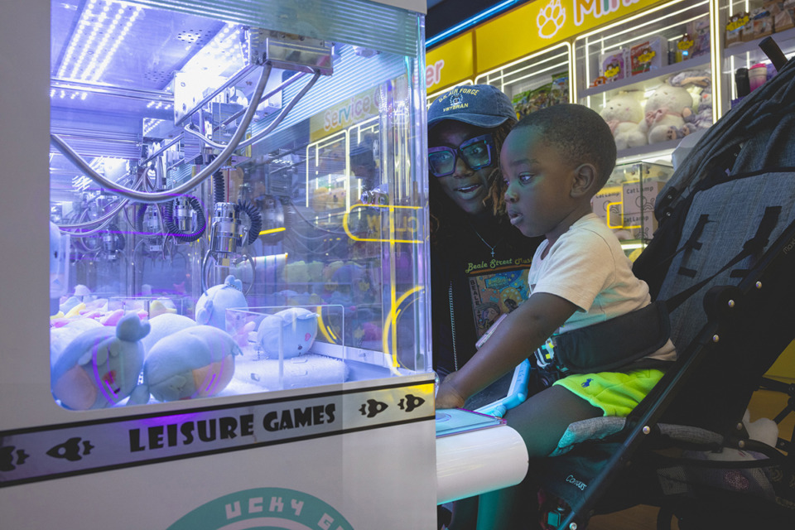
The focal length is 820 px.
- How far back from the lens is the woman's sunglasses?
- about 193.8 cm
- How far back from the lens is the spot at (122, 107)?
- about 118.2 cm
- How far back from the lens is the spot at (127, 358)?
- about 109.3 cm
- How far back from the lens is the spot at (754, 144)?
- about 188.7 cm
